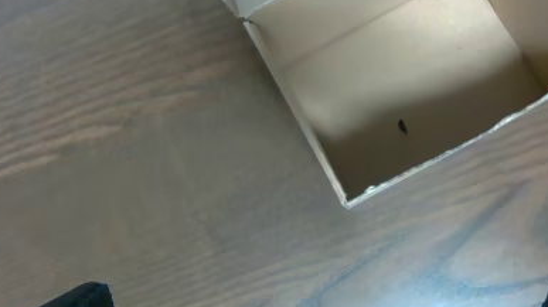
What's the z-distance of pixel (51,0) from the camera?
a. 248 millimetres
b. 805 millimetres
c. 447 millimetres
c. 447 millimetres
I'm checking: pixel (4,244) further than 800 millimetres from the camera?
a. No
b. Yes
a. No
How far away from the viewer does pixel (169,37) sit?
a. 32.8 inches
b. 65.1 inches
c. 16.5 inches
c. 16.5 inches
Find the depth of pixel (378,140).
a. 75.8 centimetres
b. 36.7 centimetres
b. 36.7 centimetres
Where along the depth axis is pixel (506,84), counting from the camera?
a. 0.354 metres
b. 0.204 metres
a. 0.354 metres
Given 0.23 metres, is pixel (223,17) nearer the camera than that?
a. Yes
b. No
b. No
